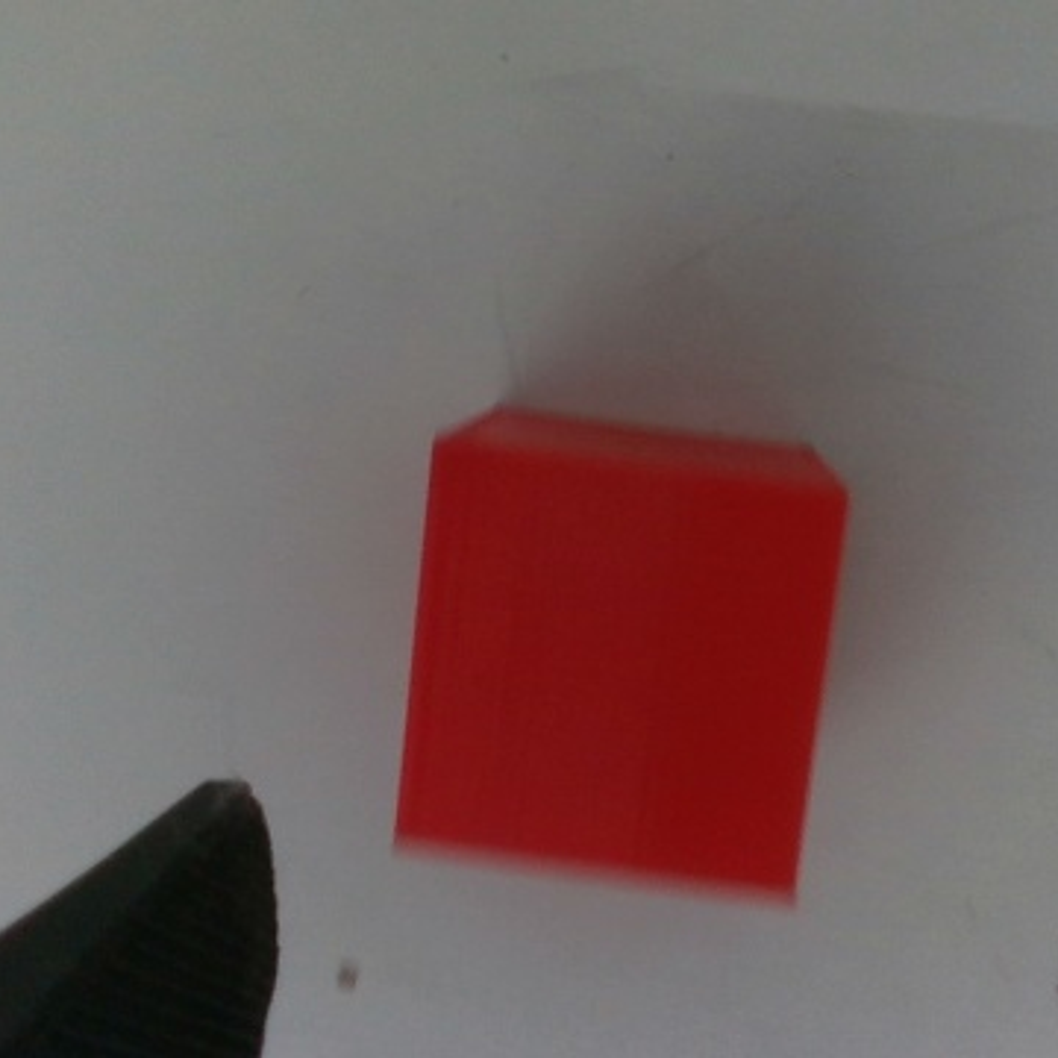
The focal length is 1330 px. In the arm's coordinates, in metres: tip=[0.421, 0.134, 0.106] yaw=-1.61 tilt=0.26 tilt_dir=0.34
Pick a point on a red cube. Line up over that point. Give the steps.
Red cube: at (624, 653)
Spot straight below the gripper: (691, 741)
Gap right in the picture: about -0.008 m
Gap up in the picture: about 0.012 m
Picture right, in the arm's axes = (cos(yaw), sin(yaw)) = (cos(-1.61), sin(-1.61)) = (-0.039, -0.999)
Picture up, in the arm's axes = (-sin(yaw), cos(yaw)) = (0.999, -0.039)
Move = gap right * picture right + gap up * picture up = -0.008 * (-0.039, -0.999) + 0.012 * (0.999, -0.039) = (0.012, 0.008) m
Target = tip + move = (0.421, 0.134) + (0.012, 0.008) = (0.433, 0.142) m
Distance to move = sqrt(0.012^2 + 0.008^2) = 0.014 m
Lined up before moving (within 0.02 m)? 0.014 < 0.02, so yes
